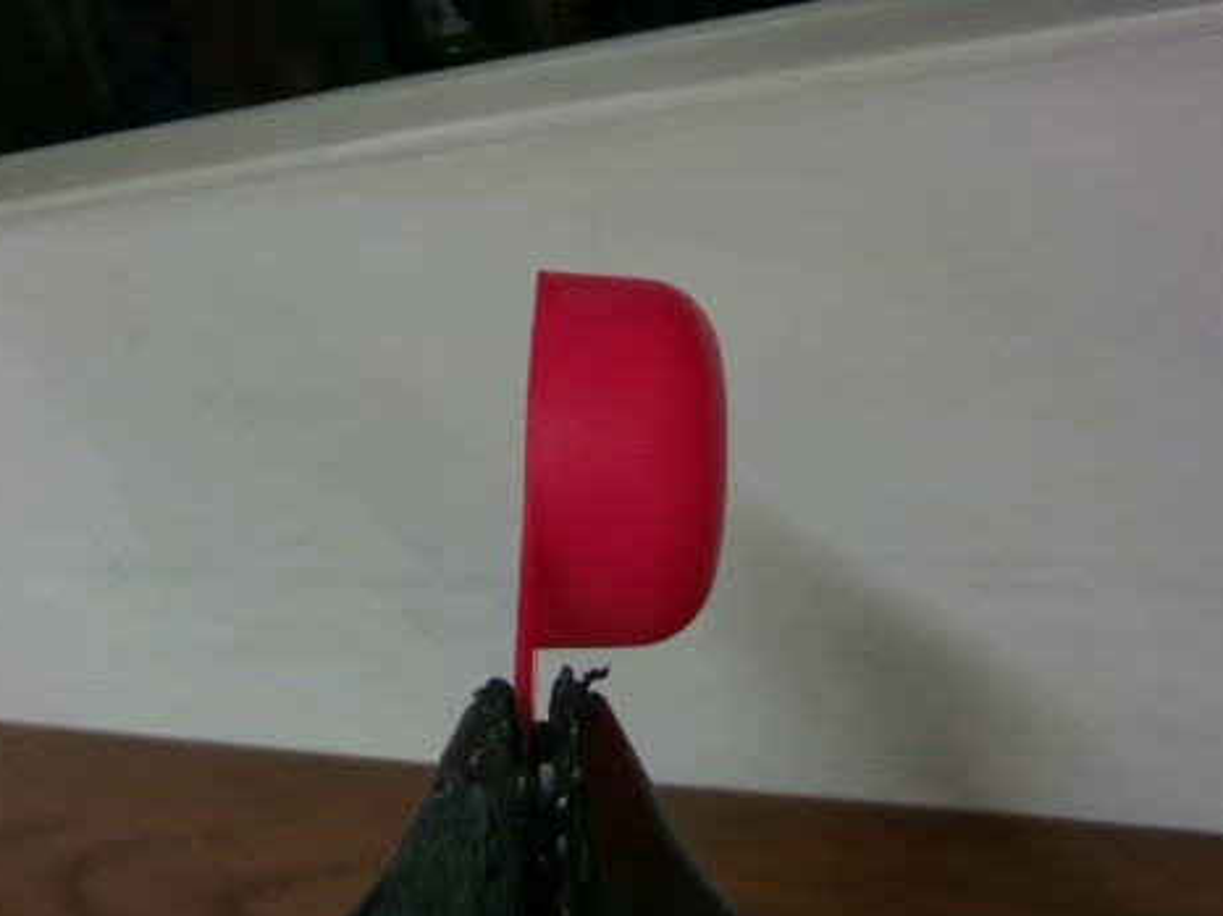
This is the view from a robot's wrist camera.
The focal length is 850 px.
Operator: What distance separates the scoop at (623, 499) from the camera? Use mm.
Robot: 97 mm
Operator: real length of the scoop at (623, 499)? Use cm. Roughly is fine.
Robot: 5 cm
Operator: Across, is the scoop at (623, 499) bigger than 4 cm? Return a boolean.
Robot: false
